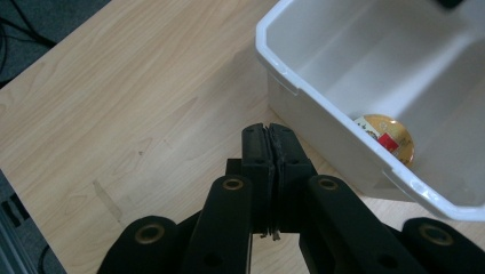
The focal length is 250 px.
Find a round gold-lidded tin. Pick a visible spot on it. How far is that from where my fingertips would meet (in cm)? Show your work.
Where the fingertips would meet: pixel (263, 153), depth ≈ 11.4 cm
Round gold-lidded tin: pixel (381, 127), depth ≈ 24.2 cm
Forward = object depth − fingertip depth = 24.2 − 11.4 = 12.8 cm
Right of the fingertips ≈ 12.6 cm
Down from the fingertips ≈ -1.7 cm
Distance = √(forward² + right² + down²) = √(12.8² + 12.6² + (-1.7)²) = 18.0 cm
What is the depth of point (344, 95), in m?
0.28
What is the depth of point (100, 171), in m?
0.29
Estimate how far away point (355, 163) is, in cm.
20.0
